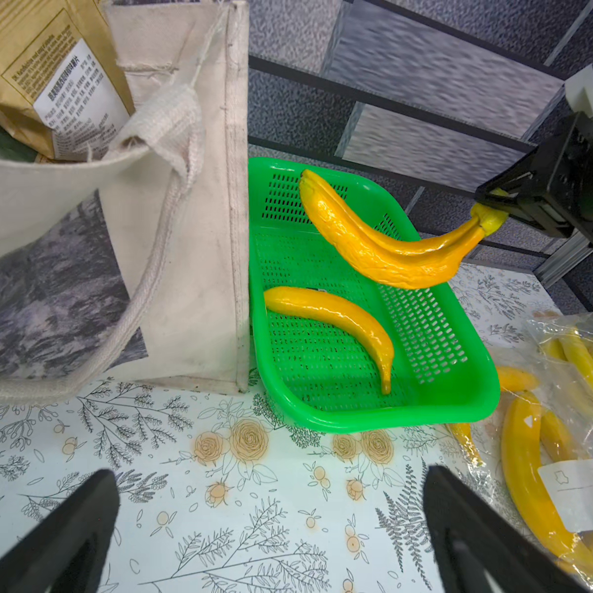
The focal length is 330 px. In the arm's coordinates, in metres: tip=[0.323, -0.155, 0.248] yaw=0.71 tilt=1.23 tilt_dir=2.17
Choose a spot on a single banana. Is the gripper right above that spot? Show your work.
Single banana: at (335, 317)
Going straight down, the gripper lands at: (181, 572)
Error right in the picture: about 0.153 m
Error up in the picture: about 0.243 m
Picture right, in the arm's axes = (cos(yaw), sin(yaw)) = (cos(0.71), sin(0.71)) = (0.758, 0.652)
Picture up, in the arm's axes = (-sin(yaw), cos(yaw)) = (-0.652, 0.758)
Move = error right * picture right + error up * picture up = 0.153 * (0.758, 0.652) + 0.243 * (-0.652, 0.758) = (-0.042, 0.284) m
New position = tip + move = (0.323, -0.155) + (-0.042, 0.284) = (0.281, 0.129) m
Distance to move = sqrt((-0.042)^2 + 0.284^2) = 0.287 m
Lined up (within 0.02 m)? 0.287 >= 0.02, so no
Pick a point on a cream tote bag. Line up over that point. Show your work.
Cream tote bag: at (18, 231)
Going straight down, the gripper lands at: (181, 572)
Error right in the picture: about -0.097 m
Error up in the picture: about 0.073 m
Picture right, in the arm's axes = (cos(yaw), sin(yaw)) = (cos(0.71), sin(0.71)) = (0.758, 0.652)
Picture up, in the arm's axes = (-sin(yaw), cos(yaw)) = (-0.652, 0.758)
Move = error right * picture right + error up * picture up = -0.097 * (0.758, 0.652) + 0.073 * (-0.652, 0.758) = (-0.121, -0.008) m
New position = tip + move = (0.323, -0.155) + (-0.121, -0.008) = (0.202, -0.163) m
Distance to move = sqrt((-0.121)^2 + (-0.008)^2) = 0.121 m
Lined up to begin with (within 0.02 m)? 0.121 >= 0.02, so no
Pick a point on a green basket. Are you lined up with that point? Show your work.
Green basket: at (377, 418)
Going straight down, the gripper lands at: (181, 572)
Error right in the picture: about 0.136 m
Error up in the picture: about 0.090 m
Picture right, in the arm's axes = (cos(yaw), sin(yaw)) = (cos(0.71), sin(0.71)) = (0.758, 0.652)
Picture up, in the arm's axes = (-sin(yaw), cos(yaw)) = (-0.652, 0.758)
Move = error right * picture right + error up * picture up = 0.136 * (0.758, 0.652) + 0.090 * (-0.652, 0.758) = (0.044, 0.157) m
New position = tip + move = (0.323, -0.155) + (0.044, 0.157) = (0.367, 0.002) m
Distance to move = sqrt(0.044^2 + 0.157^2) = 0.163 m
Lined up (within 0.02 m)? 0.163 >= 0.02, so no
